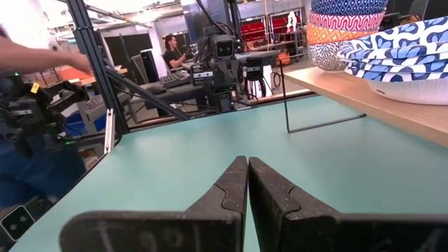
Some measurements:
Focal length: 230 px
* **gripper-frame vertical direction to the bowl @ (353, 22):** Up
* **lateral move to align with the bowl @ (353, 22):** Right: 19.4 centimetres
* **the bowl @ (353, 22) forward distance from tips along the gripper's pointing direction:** 30.1 centimetres
